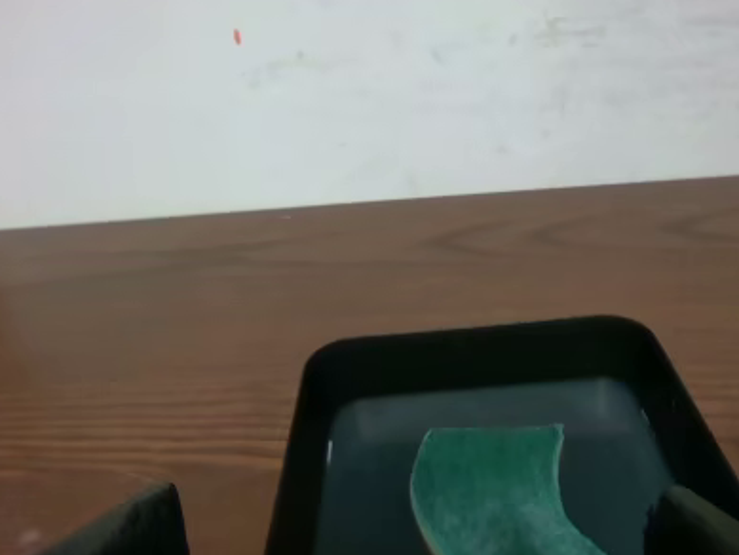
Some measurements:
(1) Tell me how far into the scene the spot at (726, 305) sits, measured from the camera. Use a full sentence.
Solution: The picture puts the spot at (726, 305) at a depth of 39.3 centimetres.
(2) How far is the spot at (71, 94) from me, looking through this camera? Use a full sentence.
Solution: The camera is separated from the spot at (71, 94) by 59.4 centimetres.
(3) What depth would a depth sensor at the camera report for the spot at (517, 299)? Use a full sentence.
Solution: From where the picture was taken, the spot at (517, 299) is about 43.2 centimetres away.
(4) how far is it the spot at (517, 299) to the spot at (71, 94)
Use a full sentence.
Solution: The vector from the spot at (517, 299) to the spot at (71, 94) has a length of 45.2 centimetres.
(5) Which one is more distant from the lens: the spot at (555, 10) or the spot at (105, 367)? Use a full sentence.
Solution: As for the spot at (555, 10) and the spot at (105, 367), the farther away is the spot at (555, 10).
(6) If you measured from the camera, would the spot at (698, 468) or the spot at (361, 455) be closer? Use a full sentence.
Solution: In this photo, of the spot at (698, 468) and the spot at (361, 455), the one closer to the camera is the spot at (698, 468).
